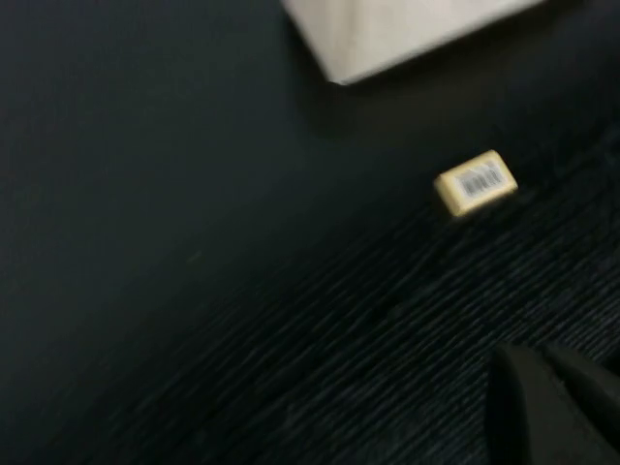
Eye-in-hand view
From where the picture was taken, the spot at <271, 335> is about 29 cm away.
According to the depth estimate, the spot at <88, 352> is 29 cm from the camera.
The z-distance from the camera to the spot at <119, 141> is 32 cm.
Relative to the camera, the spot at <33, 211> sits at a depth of 30 cm.
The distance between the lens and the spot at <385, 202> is 31 cm.
